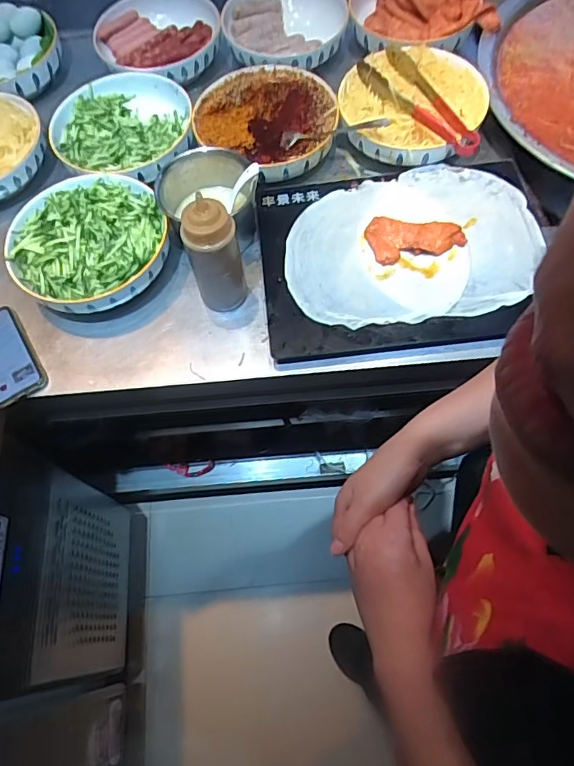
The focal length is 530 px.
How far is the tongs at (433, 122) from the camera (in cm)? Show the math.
Opposite edges: (363, 60), (475, 152)
True span ≈ 22.6 cm
Apparent span = sqrt((475 - 363)^2 + (152 - 60)^2) = 145 px
Depth = focal length * true span / apparent span = 530 * 22.6 / 145 = 82.6 cm
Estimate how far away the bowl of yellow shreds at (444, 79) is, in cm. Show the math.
Opposite edges: (338, 100), (489, 100)
True span ≈ 24.1 cm
Apparent span = 489 - 338 = 151 px
Depth = focal length * true span / apparent span = 530 * 24.1 / 151 = 84.6 cm
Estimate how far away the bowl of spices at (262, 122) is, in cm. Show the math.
Opposite edges: (192, 123), (338, 123)
True span ≈ 23.9 cm
Apparent span = 338 - 192 = 146 px
Depth = focal length * true span / apparent span = 530 * 23.9 / 146 = 86.8 cm
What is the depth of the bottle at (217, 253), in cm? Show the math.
Opposite edges: (196, 195), (234, 310)
True span ≈ 15.9 cm
Apparent span = sqrt((234 - 196)^2 + (310 - 195)^2) = 121 px
Depth = focal length * true span / apparent span = 530 * 15.9 / 121 = 69.6 cm
